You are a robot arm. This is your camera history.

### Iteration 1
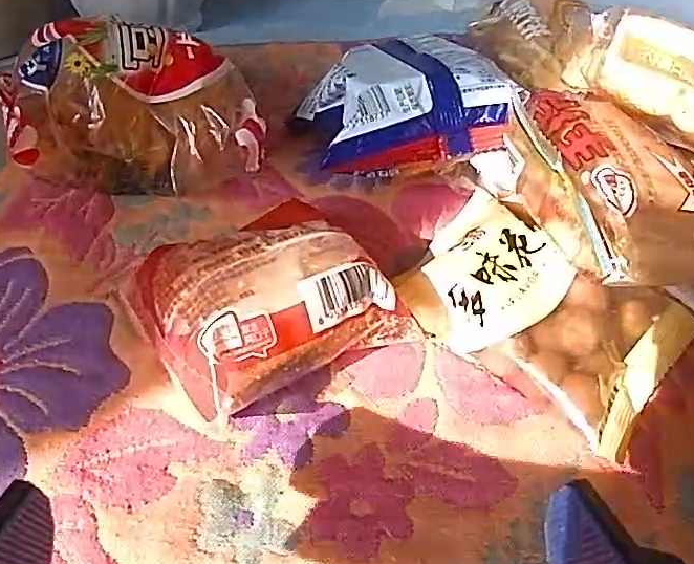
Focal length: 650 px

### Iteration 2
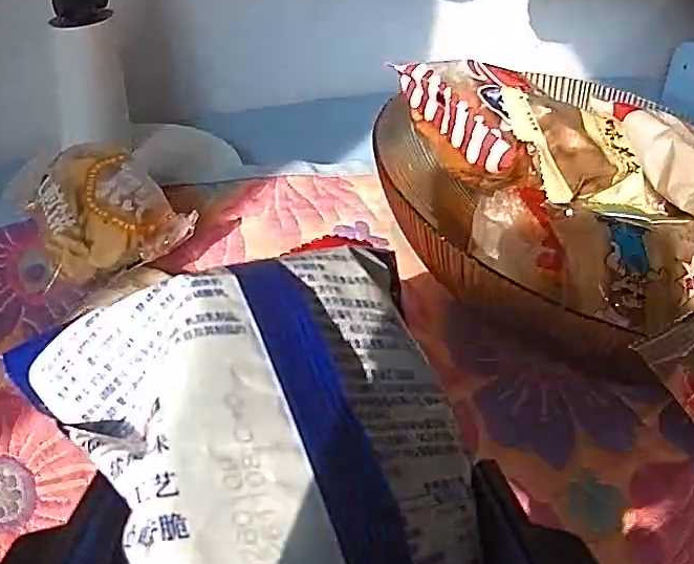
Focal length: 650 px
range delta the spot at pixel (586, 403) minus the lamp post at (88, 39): -6.7 centimetres
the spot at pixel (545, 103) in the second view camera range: 31.0 centimetres

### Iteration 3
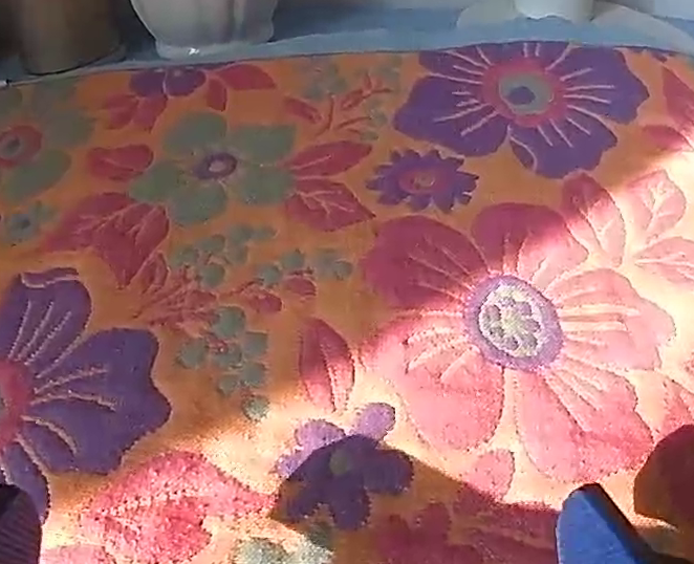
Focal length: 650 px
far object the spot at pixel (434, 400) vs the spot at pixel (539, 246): The spot at pixel (539, 246)
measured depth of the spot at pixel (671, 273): 20.6 centimetres
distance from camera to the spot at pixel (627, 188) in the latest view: 24.2 centimetres
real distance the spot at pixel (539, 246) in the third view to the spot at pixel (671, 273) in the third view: 4.9 centimetres
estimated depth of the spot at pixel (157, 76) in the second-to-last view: 48.0 centimetres
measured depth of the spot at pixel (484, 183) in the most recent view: 24.7 centimetres
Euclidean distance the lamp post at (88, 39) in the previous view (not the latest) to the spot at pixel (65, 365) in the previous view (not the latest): 31.7 centimetres
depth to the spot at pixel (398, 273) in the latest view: 20.9 centimetres
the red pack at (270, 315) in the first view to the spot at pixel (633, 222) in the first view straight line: 10.0 centimetres
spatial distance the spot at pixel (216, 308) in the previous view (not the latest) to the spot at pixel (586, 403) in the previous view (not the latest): 23.1 centimetres
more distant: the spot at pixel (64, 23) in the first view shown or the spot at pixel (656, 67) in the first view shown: The spot at pixel (64, 23) in the first view shown
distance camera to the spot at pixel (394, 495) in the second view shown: 10.0 centimetres
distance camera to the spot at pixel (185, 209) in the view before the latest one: 35.5 centimetres
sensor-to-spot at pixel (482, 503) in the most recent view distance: 14.8 centimetres
